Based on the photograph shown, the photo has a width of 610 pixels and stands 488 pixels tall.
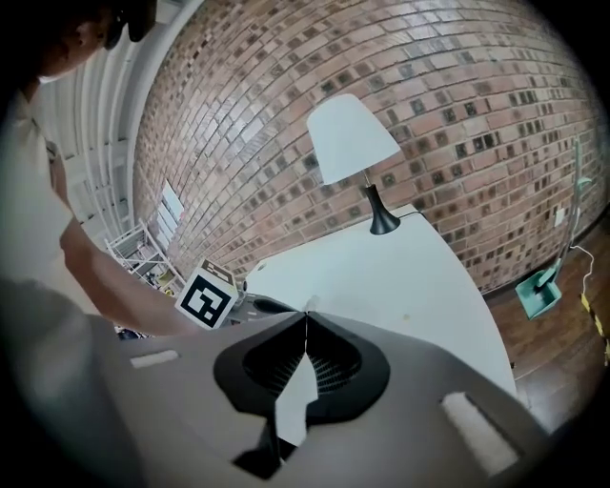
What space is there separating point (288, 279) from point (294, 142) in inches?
19.35

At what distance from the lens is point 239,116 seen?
1.478 feet

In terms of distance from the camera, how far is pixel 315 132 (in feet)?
0.959

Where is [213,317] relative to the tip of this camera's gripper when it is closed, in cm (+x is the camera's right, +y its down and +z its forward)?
(-10.8, 3.9, 4.3)

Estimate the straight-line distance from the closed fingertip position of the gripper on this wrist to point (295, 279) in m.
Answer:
0.350

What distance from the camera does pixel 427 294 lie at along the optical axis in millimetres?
182

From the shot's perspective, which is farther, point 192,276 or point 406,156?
point 406,156

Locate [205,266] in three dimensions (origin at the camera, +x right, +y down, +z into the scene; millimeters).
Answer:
(-137, 31, 171)

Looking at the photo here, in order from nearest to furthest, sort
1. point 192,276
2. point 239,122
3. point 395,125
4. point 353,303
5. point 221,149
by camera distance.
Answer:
point 192,276, point 353,303, point 395,125, point 239,122, point 221,149

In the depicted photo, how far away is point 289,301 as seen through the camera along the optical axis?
371mm

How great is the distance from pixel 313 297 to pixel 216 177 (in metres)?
0.746

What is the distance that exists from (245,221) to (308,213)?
363 millimetres

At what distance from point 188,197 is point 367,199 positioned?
42.91 inches

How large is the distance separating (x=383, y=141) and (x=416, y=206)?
0.318 metres

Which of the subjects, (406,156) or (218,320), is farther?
(406,156)

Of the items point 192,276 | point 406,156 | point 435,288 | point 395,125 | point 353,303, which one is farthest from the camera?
point 406,156

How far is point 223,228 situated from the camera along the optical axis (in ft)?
2.721

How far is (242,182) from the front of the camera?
2.020 feet

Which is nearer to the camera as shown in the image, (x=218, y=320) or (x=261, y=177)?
(x=218, y=320)

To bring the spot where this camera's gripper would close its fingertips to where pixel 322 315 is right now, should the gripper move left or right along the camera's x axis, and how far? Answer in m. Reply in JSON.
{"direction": "right", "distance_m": 0.019}

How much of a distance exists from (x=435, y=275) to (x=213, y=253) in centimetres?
127.2

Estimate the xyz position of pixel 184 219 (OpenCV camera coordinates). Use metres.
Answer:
(-0.981, -0.191, 0.948)

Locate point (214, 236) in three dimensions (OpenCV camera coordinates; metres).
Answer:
(-0.640, -0.046, 0.909)

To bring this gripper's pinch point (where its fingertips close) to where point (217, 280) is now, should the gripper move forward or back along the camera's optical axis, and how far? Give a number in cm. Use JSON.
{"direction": "forward", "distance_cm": 5.1}

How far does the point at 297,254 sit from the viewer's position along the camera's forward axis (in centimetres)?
61.2

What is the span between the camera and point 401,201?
45.1cm

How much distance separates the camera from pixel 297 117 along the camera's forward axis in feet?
1.342
